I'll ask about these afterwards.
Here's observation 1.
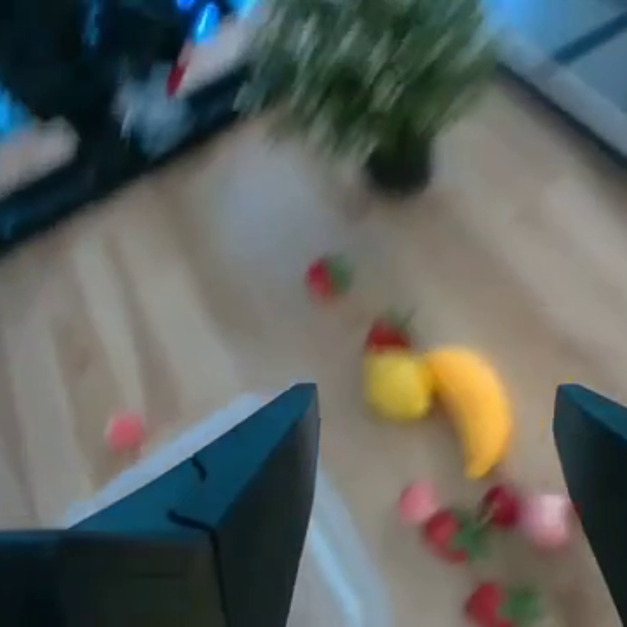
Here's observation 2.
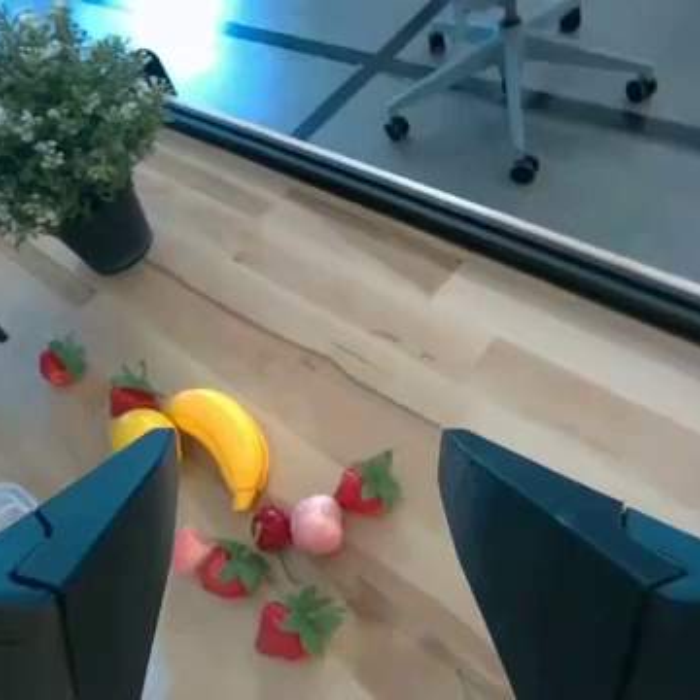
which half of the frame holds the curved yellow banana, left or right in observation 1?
Right.

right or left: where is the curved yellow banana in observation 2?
Left.

